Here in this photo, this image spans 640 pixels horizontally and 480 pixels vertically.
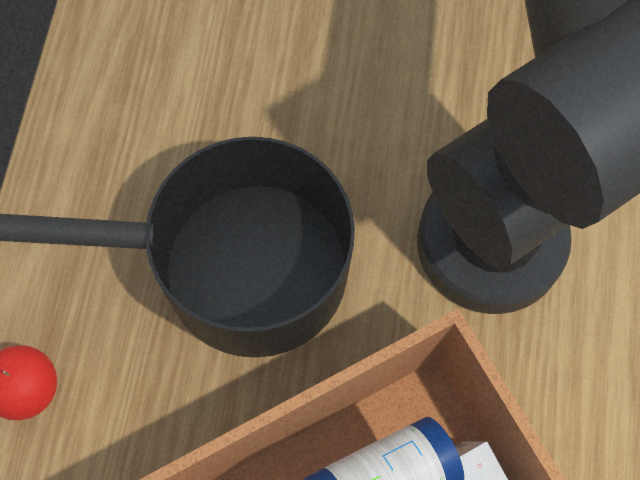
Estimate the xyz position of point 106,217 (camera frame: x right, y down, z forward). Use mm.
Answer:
(-197, -21, 878)

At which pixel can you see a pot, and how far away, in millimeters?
(234, 243), 866 millimeters

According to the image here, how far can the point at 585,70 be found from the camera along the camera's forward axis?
0.527 metres

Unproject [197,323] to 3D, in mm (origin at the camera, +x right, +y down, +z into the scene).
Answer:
(-98, 67, 762)

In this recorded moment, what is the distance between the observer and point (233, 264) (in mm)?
858

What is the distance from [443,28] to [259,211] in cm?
26.9

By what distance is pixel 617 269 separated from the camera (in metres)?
0.863

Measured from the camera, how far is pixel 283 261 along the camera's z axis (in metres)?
0.860

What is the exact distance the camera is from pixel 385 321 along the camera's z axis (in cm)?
84.5

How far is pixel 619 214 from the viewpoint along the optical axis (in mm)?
883

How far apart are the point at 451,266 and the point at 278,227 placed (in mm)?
162

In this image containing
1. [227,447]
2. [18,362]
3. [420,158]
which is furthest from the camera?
[420,158]

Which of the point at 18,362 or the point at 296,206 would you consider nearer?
the point at 18,362

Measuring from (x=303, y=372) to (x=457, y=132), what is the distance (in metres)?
0.276

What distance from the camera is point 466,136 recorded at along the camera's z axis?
2.311ft

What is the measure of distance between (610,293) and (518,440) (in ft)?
0.690

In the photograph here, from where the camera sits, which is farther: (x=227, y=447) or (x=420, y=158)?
(x=420, y=158)

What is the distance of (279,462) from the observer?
2.616 ft
